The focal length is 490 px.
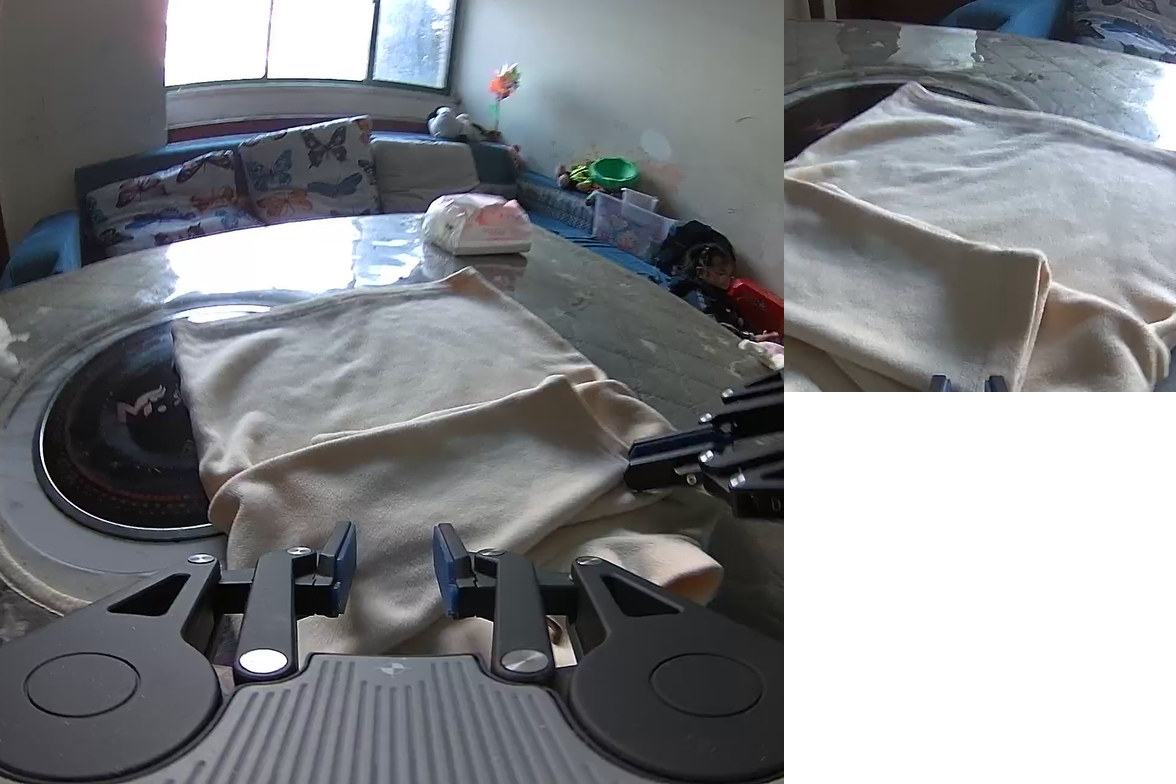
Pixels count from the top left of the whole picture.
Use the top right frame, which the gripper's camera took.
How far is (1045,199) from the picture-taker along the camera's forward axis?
296mm

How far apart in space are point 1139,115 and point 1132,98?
0.045 meters

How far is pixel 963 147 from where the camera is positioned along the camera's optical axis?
36.0 cm

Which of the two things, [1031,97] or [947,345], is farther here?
[1031,97]

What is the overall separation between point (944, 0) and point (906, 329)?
94.88 inches

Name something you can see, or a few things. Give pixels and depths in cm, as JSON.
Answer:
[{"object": "folded sleeve", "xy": [899, 301], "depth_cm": 20.7}]

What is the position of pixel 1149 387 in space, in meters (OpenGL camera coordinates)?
(0.065, -0.071, -0.166)

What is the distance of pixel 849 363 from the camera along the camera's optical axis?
0.179 m

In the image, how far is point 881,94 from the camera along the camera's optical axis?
1.521 ft

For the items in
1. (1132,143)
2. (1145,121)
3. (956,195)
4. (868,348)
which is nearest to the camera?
(868,348)

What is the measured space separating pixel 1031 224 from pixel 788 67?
16.66 inches

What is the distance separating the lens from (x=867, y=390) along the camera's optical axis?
0.170m

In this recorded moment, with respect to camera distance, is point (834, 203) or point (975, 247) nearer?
point (975, 247)

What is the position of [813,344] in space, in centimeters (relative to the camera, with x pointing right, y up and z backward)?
(-6.8, -5.9, -18.3)

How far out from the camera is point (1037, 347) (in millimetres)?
187

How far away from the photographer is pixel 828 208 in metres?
0.257

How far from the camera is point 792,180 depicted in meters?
0.272

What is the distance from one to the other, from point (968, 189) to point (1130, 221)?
102 millimetres
